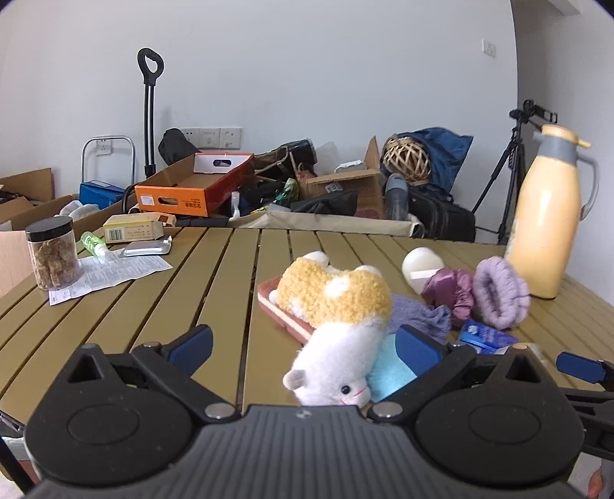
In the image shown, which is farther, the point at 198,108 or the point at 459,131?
the point at 459,131

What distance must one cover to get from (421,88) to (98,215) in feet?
4.409

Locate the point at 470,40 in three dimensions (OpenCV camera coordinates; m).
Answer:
(0.836, -1.098, 0.963)

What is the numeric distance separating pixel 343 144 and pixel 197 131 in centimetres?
60.4

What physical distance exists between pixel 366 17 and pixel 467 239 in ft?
3.397

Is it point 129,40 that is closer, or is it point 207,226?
point 207,226

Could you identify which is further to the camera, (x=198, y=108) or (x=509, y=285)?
(x=198, y=108)

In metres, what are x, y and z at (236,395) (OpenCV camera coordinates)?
(-0.057, 0.114, 0.211)

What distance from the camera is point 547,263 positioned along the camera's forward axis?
1.236 ft

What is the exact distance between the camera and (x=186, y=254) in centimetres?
47.0

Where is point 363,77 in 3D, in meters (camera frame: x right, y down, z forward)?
(0.240, -0.750, 1.019)

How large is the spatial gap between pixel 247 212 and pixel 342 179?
264 millimetres

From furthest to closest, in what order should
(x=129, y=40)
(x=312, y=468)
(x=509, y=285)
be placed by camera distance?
(x=129, y=40), (x=509, y=285), (x=312, y=468)

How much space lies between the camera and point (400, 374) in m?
0.197

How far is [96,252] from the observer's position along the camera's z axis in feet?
1.333

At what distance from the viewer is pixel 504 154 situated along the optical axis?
950 mm

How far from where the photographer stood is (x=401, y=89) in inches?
41.09

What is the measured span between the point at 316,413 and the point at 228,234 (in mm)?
559

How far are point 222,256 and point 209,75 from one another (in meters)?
0.916

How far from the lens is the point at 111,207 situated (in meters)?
0.755

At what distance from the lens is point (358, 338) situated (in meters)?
0.201

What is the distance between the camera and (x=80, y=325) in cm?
25.2

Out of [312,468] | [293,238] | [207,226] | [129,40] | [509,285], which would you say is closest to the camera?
[312,468]
